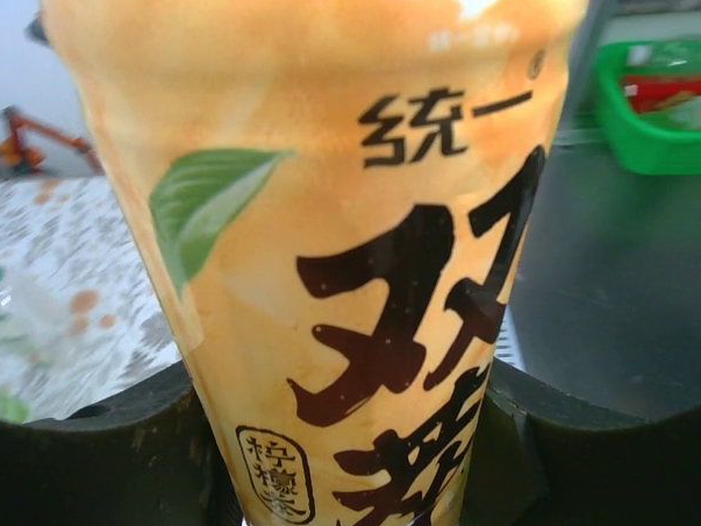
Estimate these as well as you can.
If you measured straight from pixel column 257, row 456 to the green bin at column 662, row 106 with a ruler, what would you get? A rough figure will do. Use a full sentence. -> The distance of pixel column 257, row 456 from the green bin at column 662, row 106 is about 88 cm.
Estimate depth: the green bin at column 662, row 106. A rough figure will do. Use a full sentence. -> The z-distance from the camera to the green bin at column 662, row 106 is 73 cm.
In this picture, how far from the camera is pixel column 14, row 315? A rough figure will do. Use a full sentence. -> The z-distance from the camera to pixel column 14, row 315 is 47 cm.
what's the real distance pixel column 537, row 244 to pixel column 14, row 315
A rough figure will do. Use a full sentence. -> The actual distance between pixel column 537, row 244 and pixel column 14, row 315 is close to 64 cm.
Distance from camera: which is greater, pixel column 615, row 45 or pixel column 306, row 251? Use a full sentence. -> Of the two, pixel column 615, row 45 and pixel column 306, row 251, the farther is pixel column 615, row 45.
